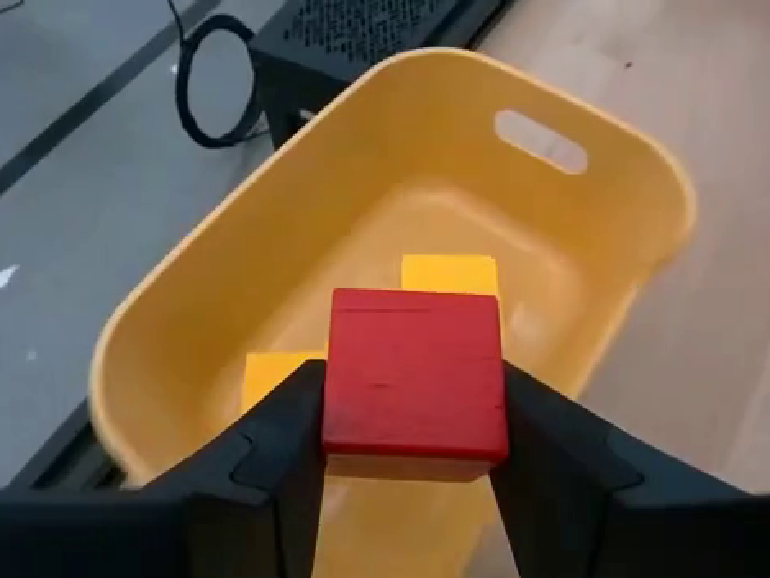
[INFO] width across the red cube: 3.1 centimetres
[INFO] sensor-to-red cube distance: 9.3 centimetres
